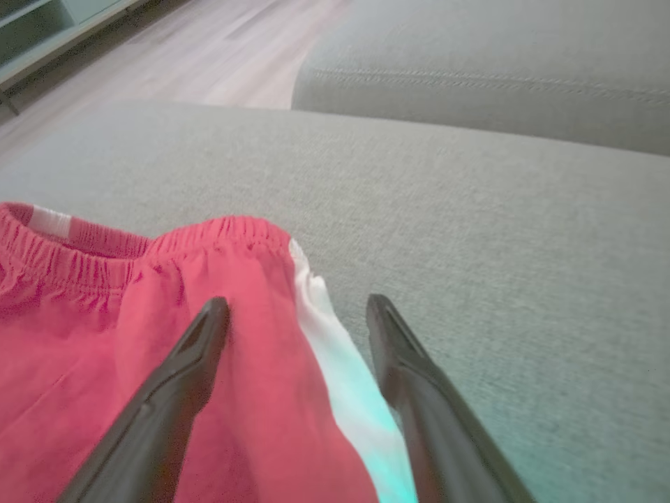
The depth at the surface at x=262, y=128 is 303 millimeters.
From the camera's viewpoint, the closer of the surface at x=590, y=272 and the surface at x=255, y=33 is the surface at x=590, y=272.
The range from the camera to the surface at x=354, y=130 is 280 millimeters.
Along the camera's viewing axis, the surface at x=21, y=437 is 94 millimeters out.
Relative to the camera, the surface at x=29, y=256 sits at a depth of 135 millimeters.
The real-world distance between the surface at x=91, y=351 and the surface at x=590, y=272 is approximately 212 millimeters.
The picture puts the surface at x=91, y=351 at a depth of 122 millimeters.
